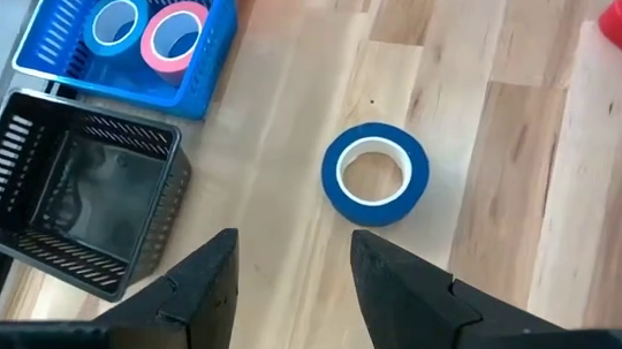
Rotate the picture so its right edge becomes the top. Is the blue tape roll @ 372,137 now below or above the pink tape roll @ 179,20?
above
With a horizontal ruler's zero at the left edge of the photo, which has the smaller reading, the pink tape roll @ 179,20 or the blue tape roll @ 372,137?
the pink tape roll
